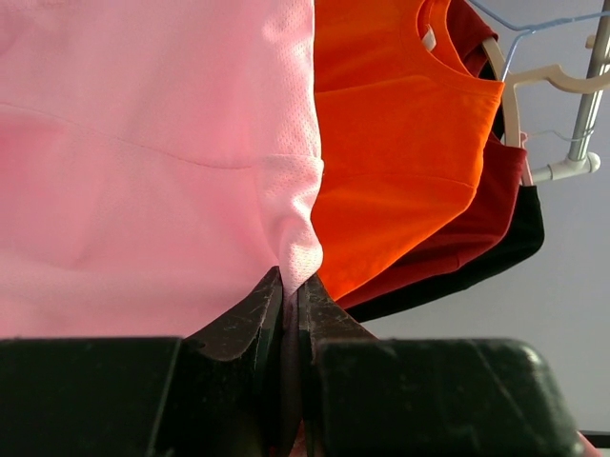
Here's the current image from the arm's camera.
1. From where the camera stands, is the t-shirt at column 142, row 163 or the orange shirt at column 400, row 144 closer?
The t-shirt.
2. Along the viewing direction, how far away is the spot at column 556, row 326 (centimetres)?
62.0 cm.
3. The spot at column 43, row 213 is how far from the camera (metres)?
0.182 m.
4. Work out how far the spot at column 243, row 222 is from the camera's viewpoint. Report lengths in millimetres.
164 mm.
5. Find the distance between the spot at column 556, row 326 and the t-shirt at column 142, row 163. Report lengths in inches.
27.2 in.
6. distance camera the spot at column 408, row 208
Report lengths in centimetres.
32.8 cm.
